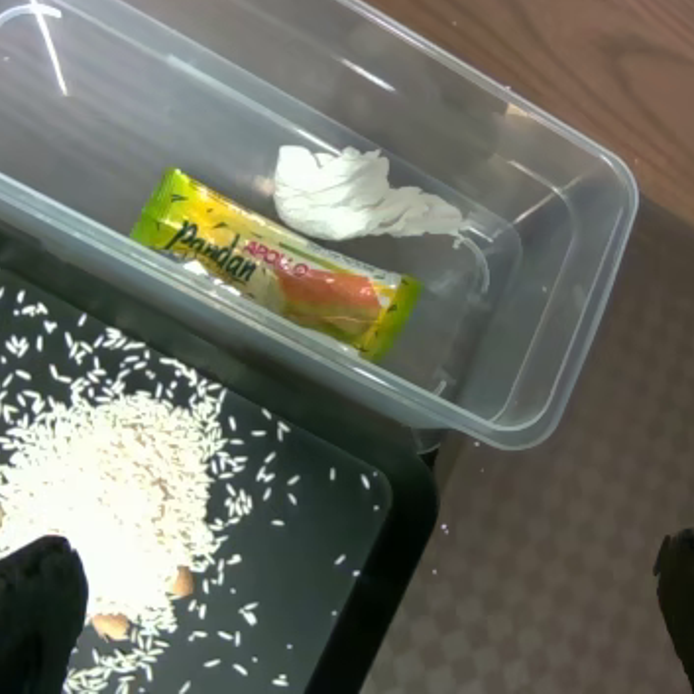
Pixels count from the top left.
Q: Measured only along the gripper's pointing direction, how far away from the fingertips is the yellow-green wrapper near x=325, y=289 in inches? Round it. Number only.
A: 9
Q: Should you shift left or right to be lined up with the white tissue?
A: left
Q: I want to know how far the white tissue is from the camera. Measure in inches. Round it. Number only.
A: 12
